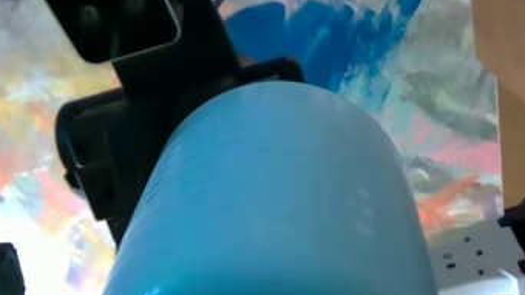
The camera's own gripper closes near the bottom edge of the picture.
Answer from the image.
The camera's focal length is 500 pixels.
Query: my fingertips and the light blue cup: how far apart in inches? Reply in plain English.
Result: Something like 0.9 inches.
